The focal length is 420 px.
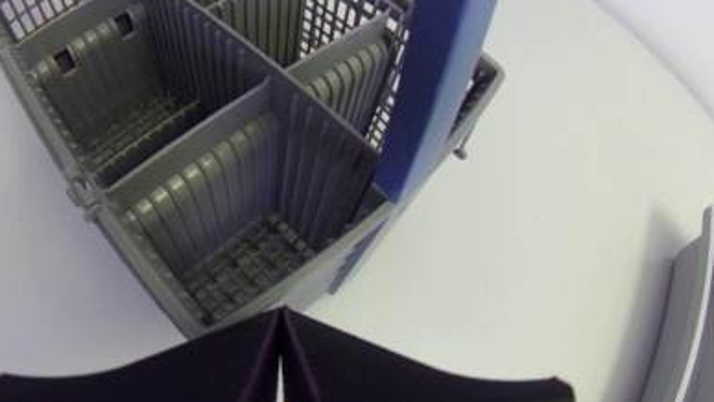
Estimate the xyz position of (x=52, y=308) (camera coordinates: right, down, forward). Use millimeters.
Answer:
(-169, 62, 185)

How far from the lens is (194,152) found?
0.14m

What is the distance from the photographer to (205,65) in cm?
17.9

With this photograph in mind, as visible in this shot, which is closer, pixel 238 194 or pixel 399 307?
pixel 238 194

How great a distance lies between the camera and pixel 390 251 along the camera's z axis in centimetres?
24.4

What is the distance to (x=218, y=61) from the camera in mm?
170

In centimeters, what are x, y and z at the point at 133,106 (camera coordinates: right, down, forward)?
(-12.3, -5.5, 20.7)

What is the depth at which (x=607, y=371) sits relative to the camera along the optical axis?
23.9 centimetres

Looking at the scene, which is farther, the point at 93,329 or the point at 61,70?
the point at 93,329

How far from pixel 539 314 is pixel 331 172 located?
0.18 meters

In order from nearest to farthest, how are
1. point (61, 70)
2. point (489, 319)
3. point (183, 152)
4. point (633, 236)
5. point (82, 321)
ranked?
1. point (183, 152)
2. point (61, 70)
3. point (82, 321)
4. point (489, 319)
5. point (633, 236)

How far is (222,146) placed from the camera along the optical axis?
0.15 m

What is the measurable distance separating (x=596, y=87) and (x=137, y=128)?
0.41 m

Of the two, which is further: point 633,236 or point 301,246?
point 633,236

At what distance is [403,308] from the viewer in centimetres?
23.1

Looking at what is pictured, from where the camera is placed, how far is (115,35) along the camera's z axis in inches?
6.84

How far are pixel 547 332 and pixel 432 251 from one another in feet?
0.31

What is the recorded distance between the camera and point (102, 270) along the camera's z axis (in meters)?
0.20

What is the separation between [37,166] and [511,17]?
17.45 inches

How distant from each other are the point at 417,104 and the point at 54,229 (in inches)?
8.88

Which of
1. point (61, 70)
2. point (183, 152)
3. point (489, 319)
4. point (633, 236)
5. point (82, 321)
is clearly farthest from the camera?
point (633, 236)

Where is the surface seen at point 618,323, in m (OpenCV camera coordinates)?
(0.197, 0.087, 0.257)
